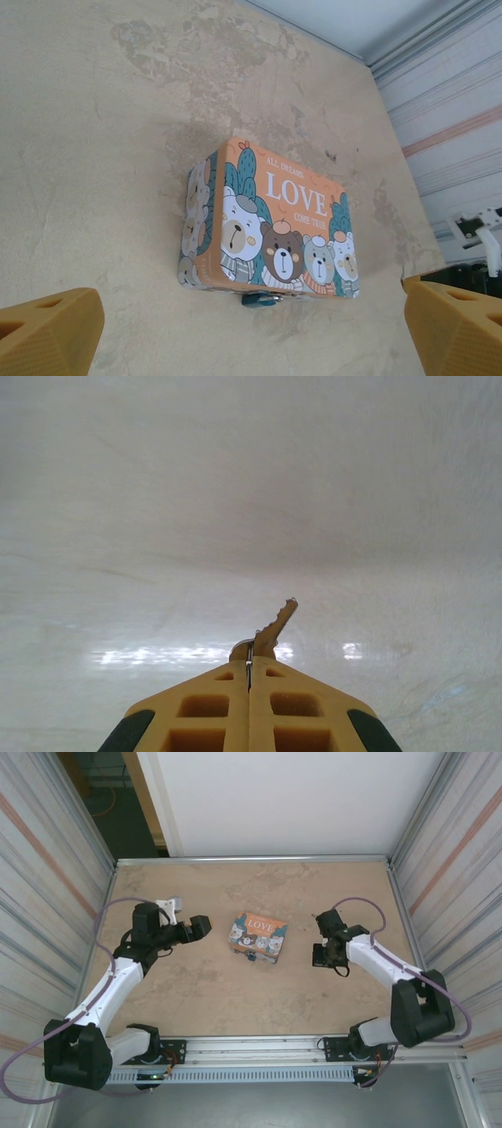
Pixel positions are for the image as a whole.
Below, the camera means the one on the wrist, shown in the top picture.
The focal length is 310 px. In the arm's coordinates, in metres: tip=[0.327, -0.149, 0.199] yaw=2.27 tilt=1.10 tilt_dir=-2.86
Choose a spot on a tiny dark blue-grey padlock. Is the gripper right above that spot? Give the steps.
Tiny dark blue-grey padlock: pixel (260, 297)
Going straight down, the gripper lands at: (91, 326)
Gap right in the image: about 0.137 m
Gap up in the image: about 0.030 m
Image right, in the arm's axes = (cos(yaw), sin(yaw)) = (cos(2.27), sin(2.27)) = (-0.644, 0.765)
Image up, in the arm's axes = (-sin(yaw), cos(yaw)) = (-0.765, -0.644)
Move = gap right * image right + gap up * image up = 0.137 * (-0.644, 0.765) + 0.030 * (-0.765, -0.644) = (-0.111, 0.085) m
New position = tip + move = (0.327, -0.149) + (-0.111, 0.085) = (0.216, -0.064) m
Length of the move = sqrt((-0.111)^2 + 0.085^2) = 0.140 m
Lined up (within 0.02 m)? 0.140 >= 0.02, so no
